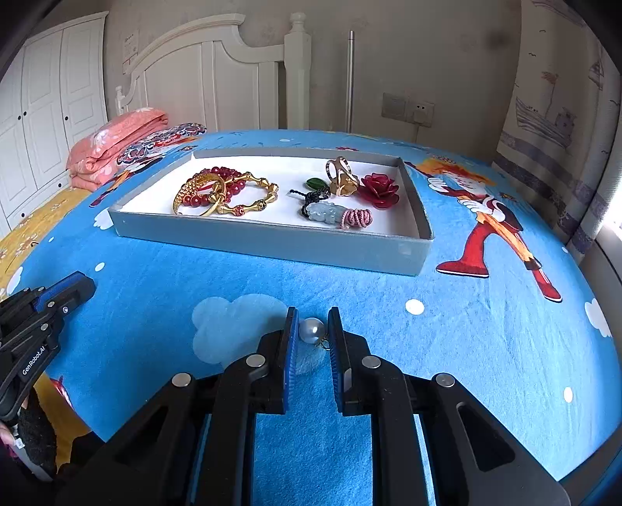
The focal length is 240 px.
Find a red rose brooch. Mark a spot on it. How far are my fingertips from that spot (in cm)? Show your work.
Where the fingertips would meet: at (314, 323), depth ~ 12.9 cm
Red rose brooch: at (379, 190), depth ~ 21.7 cm
Forward = object depth - fingertip depth = 21.7 - 12.9 = 8.8 cm
Right of the fingertips ~ 6.2 cm
Down from the fingertips ~ -10.0 cm
Straight-line distance = sqrt(forward**2 + right**2 + down**2) = sqrt(8.8**2 + 6.2**2 + (-10.0)**2) = 14.7 cm
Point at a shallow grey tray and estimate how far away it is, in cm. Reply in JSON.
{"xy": [271, 243], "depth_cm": 16.0}
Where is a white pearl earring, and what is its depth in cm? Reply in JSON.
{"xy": [313, 329], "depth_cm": 11.7}
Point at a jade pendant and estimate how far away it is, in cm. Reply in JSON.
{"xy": [324, 212], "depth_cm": 19.5}
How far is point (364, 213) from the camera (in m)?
0.181
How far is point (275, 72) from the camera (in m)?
0.677
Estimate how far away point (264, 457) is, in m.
0.076
